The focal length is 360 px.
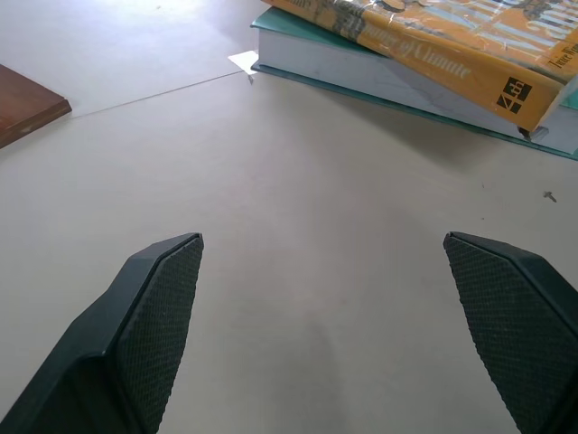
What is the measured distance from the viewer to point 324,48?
0.848 ft

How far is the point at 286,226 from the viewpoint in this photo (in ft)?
0.633

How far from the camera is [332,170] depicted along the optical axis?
0.736ft

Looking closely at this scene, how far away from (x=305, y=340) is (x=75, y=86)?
25.7 cm

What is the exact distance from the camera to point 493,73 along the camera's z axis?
0.645 feet

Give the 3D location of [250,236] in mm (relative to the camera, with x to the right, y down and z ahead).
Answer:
(-20, 9, 186)

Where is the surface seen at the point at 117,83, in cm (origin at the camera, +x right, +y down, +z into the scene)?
(-13.3, -10.5, 27.5)

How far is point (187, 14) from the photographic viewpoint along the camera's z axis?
0.367 meters

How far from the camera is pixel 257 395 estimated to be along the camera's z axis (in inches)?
5.16

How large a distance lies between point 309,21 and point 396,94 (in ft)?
0.281

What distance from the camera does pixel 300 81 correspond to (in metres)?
0.289

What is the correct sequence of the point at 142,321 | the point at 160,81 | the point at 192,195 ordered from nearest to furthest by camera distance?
the point at 142,321 < the point at 192,195 < the point at 160,81

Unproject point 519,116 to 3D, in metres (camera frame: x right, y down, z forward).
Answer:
(0.129, -0.057, 0.197)

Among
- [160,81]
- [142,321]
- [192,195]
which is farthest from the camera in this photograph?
[160,81]

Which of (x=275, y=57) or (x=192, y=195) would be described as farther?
(x=275, y=57)

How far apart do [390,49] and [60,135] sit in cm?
22.3

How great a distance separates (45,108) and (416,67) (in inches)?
9.55

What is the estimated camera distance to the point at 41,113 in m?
0.231

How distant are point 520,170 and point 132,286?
0.253 metres

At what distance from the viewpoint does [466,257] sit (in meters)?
0.094

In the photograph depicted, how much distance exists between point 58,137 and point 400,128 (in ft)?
0.761

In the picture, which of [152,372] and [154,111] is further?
[154,111]

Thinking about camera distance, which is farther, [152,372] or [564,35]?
[564,35]
